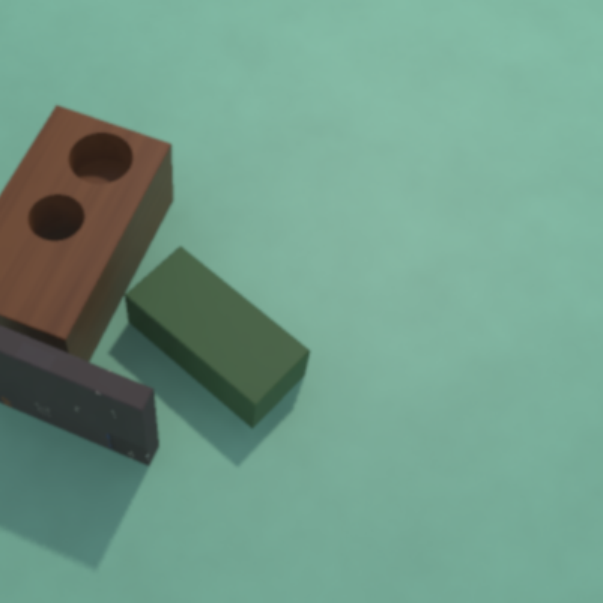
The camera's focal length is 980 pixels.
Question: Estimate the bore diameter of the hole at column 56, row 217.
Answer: around 3.2cm

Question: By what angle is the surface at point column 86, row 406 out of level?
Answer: around 90 degrees

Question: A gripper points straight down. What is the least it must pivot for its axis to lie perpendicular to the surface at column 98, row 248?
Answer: around 0 degrees

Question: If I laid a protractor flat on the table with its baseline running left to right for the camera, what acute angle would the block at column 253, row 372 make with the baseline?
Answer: around 40 degrees

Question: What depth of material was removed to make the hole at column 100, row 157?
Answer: around 2.6cm

